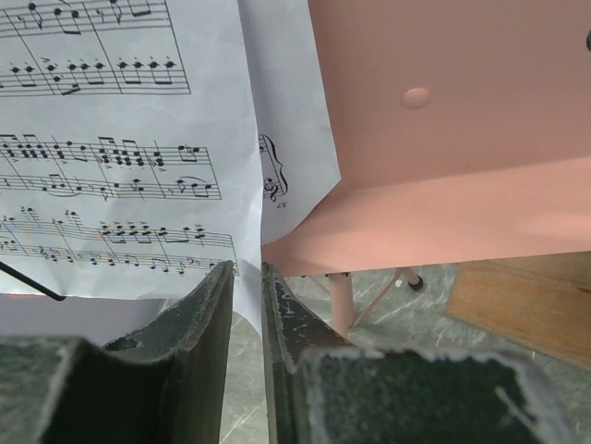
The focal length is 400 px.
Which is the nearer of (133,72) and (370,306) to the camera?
(133,72)

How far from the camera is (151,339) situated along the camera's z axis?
0.247ft

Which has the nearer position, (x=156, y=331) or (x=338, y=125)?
(x=156, y=331)

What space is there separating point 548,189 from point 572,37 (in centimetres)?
5.9

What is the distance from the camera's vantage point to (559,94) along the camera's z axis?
0.127 m

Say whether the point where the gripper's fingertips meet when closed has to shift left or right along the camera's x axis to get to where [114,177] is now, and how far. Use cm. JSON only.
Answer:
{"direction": "left", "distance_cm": 4.7}

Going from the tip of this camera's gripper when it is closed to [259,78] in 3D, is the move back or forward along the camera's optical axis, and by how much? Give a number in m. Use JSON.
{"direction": "back", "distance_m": 0.032}

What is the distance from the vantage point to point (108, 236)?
0.518 feet

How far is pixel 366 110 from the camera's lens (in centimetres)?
12.9

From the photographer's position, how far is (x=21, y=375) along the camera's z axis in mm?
30

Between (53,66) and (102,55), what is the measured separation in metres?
0.017

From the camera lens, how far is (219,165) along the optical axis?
0.132 meters

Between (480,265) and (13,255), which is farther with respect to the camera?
(480,265)

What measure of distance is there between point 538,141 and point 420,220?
0.047 m

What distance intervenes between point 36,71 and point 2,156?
4.3 centimetres

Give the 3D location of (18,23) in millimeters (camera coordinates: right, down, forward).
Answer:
(-75, -53, 101)

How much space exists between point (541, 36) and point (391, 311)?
0.498 metres

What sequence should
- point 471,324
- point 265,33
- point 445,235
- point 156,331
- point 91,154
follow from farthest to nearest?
point 471,324 > point 445,235 > point 91,154 > point 265,33 > point 156,331

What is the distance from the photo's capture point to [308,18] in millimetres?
103

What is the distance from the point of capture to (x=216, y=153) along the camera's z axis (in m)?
0.129

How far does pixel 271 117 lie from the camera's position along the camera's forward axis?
12.7 cm

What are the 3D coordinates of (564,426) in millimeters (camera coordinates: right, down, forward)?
(21, 16, 33)

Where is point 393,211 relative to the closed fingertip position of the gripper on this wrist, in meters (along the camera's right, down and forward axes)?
(0.057, -0.023, 0.015)

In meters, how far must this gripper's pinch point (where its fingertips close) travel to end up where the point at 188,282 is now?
0.037

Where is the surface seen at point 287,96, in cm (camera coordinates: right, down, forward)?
(-0.3, -3.8, 12.2)

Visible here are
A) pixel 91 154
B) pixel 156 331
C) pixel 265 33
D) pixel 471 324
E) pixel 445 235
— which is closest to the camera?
pixel 156 331

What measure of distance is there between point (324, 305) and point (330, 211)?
438mm
